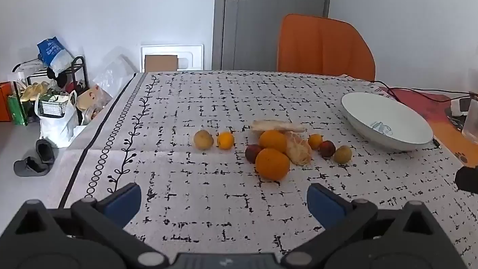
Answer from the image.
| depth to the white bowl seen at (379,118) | 0.459 meters |
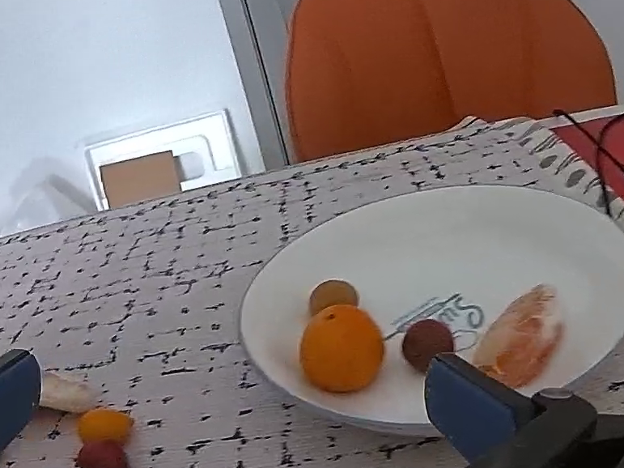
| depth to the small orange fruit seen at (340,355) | 0.261 meters |
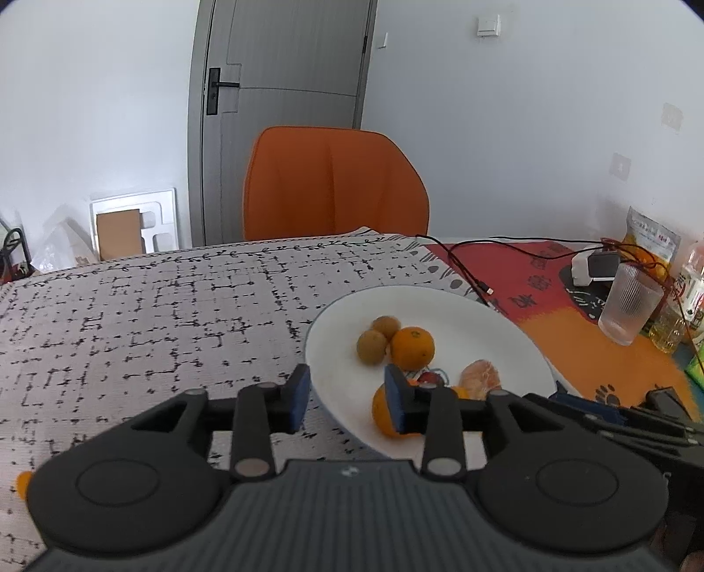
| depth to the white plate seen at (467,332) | 0.300 meters |
